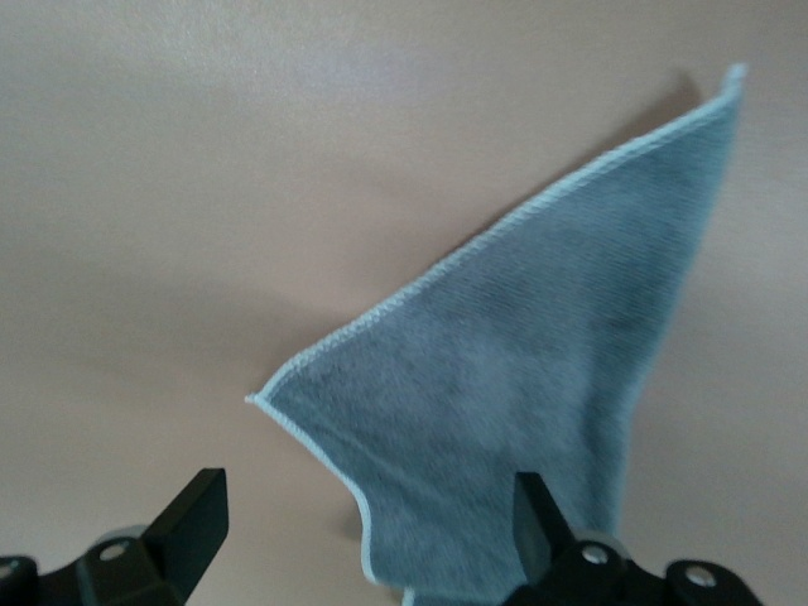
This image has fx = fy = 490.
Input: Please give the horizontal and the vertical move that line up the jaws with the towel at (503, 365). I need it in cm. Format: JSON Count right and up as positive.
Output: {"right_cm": 5.3, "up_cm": 2.8}
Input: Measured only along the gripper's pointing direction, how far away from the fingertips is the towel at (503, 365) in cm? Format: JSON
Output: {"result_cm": 5.1}
